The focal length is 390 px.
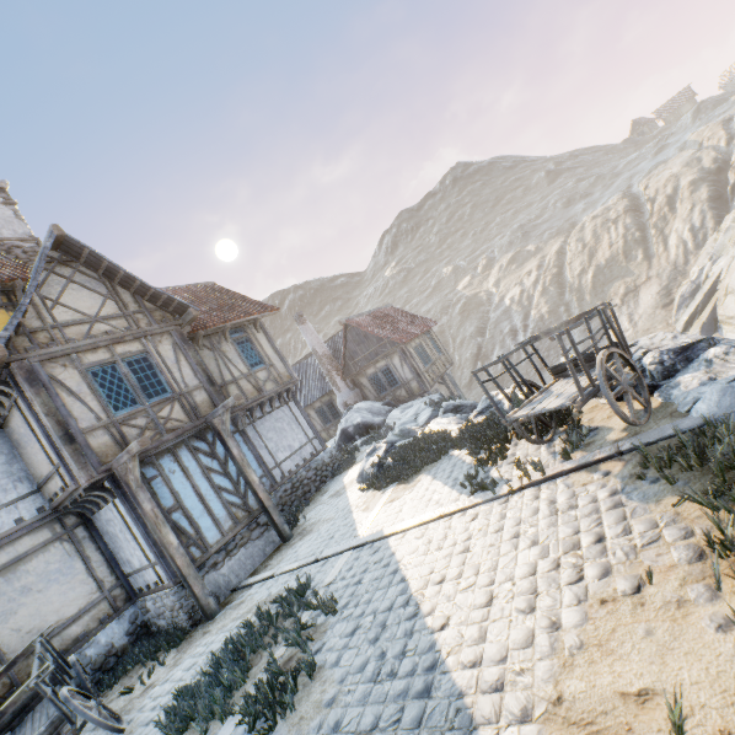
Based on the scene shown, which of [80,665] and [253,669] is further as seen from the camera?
[80,665]

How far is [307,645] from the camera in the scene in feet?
16.8

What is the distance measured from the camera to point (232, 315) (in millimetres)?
14835

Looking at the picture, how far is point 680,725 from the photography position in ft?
7.60

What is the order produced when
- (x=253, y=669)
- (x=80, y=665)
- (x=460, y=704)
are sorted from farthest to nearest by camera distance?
(x=80, y=665)
(x=253, y=669)
(x=460, y=704)

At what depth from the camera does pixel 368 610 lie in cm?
546

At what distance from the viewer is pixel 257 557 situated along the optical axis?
34.4 feet

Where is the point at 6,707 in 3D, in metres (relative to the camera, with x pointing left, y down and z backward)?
(5.24, 4.94, -5.75)

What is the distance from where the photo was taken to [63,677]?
22.5 ft

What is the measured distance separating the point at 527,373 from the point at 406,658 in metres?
40.7

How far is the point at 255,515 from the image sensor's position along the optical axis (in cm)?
1096

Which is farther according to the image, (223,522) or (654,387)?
(223,522)

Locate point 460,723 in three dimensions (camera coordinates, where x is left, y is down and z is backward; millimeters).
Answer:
(-747, 2863, -3192)

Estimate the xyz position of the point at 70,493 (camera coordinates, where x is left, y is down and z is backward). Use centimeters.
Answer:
(655, 278, -869)

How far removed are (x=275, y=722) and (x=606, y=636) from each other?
3653mm

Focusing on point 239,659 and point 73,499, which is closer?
point 239,659

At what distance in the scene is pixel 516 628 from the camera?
3722 millimetres

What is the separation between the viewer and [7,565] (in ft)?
28.0

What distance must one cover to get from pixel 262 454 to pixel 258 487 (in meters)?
3.17

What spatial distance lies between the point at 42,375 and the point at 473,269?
239 feet

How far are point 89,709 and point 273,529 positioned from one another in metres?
5.32

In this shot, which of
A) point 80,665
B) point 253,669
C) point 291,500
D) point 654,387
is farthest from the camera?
point 291,500

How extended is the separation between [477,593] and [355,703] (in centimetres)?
168
